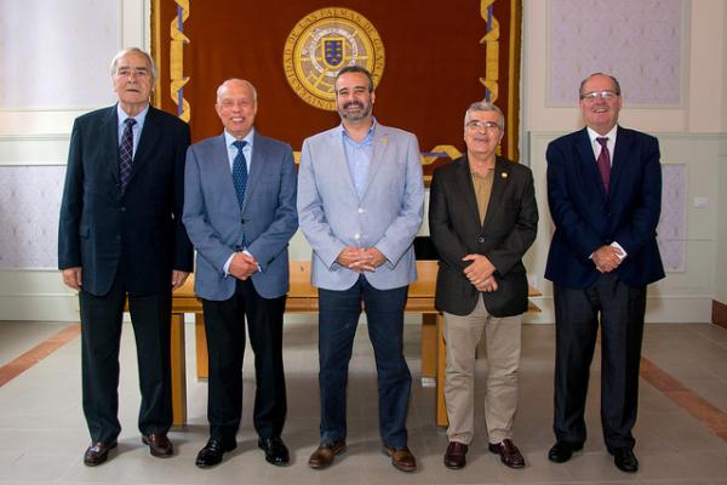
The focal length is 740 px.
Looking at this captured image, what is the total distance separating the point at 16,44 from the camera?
20.0 feet

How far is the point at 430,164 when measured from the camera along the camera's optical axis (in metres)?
6.09

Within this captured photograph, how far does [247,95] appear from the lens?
10.2ft

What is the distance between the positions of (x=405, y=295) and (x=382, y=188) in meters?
0.46

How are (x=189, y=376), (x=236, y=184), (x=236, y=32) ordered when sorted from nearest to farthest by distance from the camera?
(x=236, y=184) < (x=189, y=376) < (x=236, y=32)

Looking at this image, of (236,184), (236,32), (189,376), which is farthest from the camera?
(236,32)

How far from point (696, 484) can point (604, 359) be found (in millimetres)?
607

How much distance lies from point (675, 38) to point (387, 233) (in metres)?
4.28

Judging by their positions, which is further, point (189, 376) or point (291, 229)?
point (189, 376)

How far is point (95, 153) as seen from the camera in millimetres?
3133

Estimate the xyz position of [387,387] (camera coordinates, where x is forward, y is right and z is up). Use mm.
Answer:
(3174, 101, -619)

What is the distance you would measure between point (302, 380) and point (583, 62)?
3512 mm

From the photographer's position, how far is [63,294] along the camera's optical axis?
6.30 meters

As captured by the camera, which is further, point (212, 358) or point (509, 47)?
point (509, 47)

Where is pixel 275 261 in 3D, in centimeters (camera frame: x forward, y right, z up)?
(313, -37, -8)

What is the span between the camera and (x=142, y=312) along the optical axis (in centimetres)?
325

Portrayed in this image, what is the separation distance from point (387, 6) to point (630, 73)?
2.07 m

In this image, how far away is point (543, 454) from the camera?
3.37 meters

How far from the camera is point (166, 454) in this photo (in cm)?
331

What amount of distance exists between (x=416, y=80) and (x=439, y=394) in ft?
10.1

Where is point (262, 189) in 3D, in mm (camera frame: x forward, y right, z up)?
(3123, -426, 222)

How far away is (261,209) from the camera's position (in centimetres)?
313
